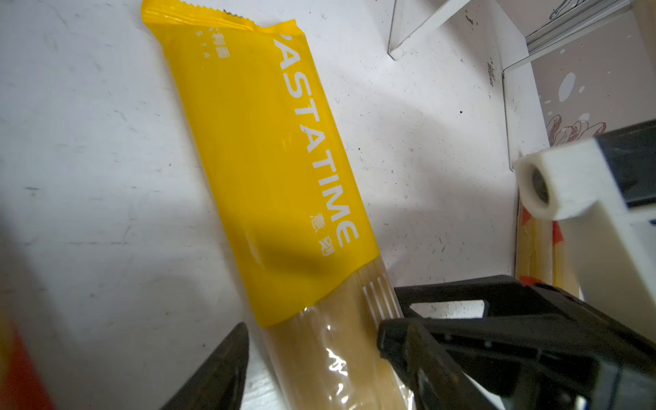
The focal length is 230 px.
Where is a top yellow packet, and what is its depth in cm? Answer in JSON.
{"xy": [274, 160], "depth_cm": 11.8}
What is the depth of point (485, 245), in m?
0.276
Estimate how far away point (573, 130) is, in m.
0.567
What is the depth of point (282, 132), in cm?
12.2
